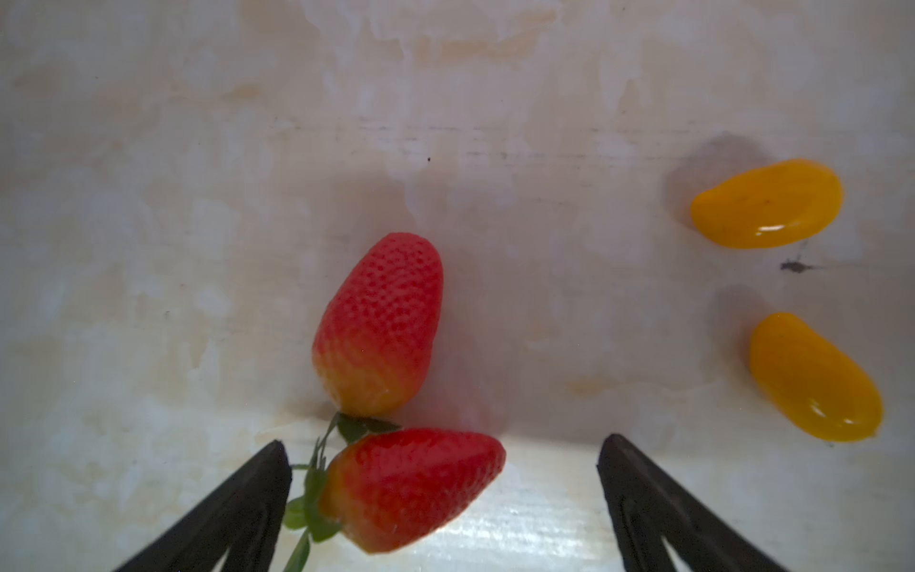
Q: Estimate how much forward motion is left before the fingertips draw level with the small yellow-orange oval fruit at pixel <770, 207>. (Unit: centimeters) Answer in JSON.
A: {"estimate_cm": 4.0}
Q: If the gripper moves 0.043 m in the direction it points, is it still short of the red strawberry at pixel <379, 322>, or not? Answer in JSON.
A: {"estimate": false}
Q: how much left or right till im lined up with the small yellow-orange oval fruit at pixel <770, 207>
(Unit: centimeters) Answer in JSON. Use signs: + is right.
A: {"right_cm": 10.3}
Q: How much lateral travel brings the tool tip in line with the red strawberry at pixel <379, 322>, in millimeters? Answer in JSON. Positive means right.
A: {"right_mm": -22}
